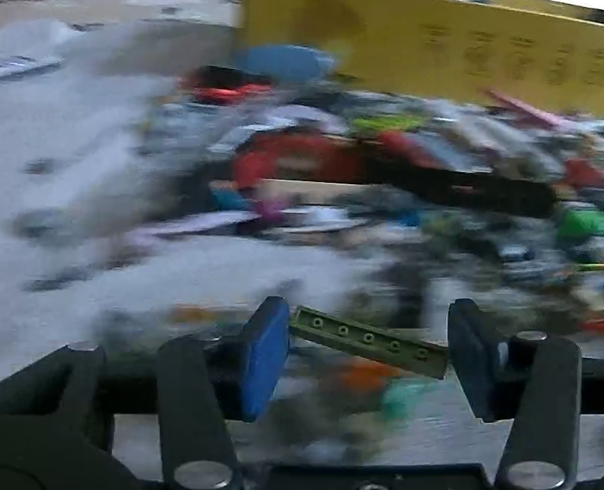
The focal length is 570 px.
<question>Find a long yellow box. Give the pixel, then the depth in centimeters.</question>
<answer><482, 53>, 45.2 cm</answer>
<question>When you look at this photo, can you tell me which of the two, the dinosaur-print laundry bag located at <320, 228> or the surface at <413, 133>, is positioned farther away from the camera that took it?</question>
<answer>dinosaur-print laundry bag not found</answer>
